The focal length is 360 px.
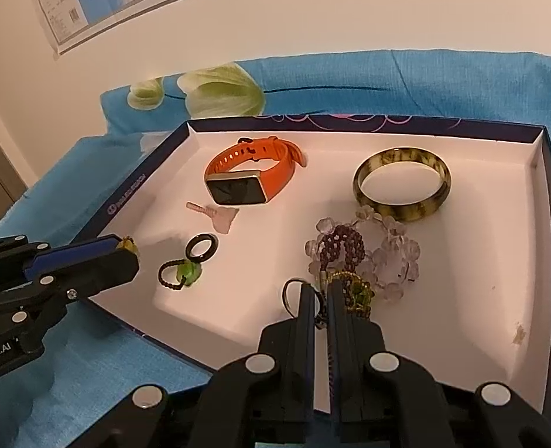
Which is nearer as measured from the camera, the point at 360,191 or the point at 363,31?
the point at 360,191

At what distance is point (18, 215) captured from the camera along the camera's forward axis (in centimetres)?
39.0

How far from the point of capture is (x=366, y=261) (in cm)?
17.4

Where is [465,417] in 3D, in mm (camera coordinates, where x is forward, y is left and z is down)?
(64, -41, 44)

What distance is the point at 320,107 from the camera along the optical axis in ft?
1.049

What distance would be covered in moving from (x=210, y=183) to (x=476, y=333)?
188mm

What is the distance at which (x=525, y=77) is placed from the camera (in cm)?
20.8

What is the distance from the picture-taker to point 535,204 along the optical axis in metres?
0.168

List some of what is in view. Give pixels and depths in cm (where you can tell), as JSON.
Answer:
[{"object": "shallow white tray", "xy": [547, 211], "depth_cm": 14.8}, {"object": "pink charm", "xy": [216, 214], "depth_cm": 25.0}, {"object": "clear bead bracelet", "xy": [392, 252]}, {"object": "orange watch", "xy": [251, 175], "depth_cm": 23.0}, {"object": "mottled bangle", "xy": [400, 181]}]

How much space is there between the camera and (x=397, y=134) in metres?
0.227

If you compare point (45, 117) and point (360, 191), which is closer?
point (360, 191)

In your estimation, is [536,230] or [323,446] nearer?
[323,446]

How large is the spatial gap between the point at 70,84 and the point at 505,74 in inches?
27.22

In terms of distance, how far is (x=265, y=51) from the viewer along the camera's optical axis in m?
0.338

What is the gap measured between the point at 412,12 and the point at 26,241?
0.324 metres

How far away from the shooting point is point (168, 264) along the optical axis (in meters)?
0.231

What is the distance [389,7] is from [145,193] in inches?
10.13

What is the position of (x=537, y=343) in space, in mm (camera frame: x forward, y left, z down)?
(116, -109, 53)
